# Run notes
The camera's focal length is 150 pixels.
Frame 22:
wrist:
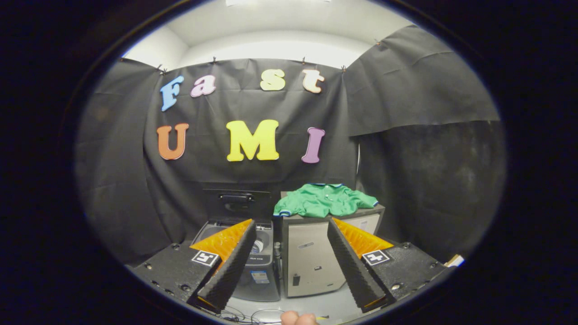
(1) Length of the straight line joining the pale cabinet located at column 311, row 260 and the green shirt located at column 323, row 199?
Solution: 0.322m
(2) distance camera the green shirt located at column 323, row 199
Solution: 0.549m
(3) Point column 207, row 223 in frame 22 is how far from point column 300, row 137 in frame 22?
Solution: 0.908m
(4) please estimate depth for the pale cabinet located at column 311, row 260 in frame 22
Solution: 0.488m
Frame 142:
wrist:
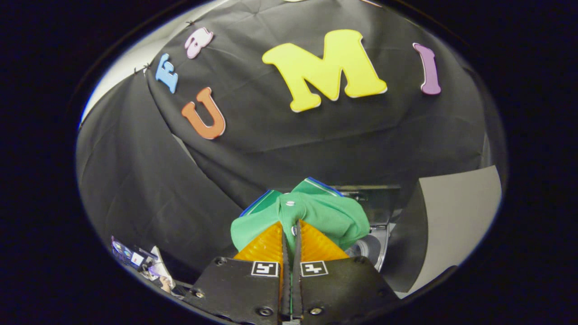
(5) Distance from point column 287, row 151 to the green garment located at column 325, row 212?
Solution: 0.547m
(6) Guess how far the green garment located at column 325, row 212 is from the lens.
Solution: 0.139m
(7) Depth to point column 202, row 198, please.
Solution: 0.807m
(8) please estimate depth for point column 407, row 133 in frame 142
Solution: 0.459m
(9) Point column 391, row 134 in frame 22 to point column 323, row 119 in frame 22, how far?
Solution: 0.531m
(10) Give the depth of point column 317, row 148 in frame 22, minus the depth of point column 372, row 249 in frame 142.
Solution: 0.762m
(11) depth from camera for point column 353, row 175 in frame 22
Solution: 1.155m
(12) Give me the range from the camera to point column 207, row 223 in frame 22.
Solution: 0.666m
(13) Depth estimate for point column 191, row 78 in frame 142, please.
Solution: 0.454m
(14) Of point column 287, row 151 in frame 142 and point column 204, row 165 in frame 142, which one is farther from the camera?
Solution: point column 204, row 165 in frame 142
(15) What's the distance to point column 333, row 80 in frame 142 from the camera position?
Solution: 0.401m
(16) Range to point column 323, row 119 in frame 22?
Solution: 1.070m
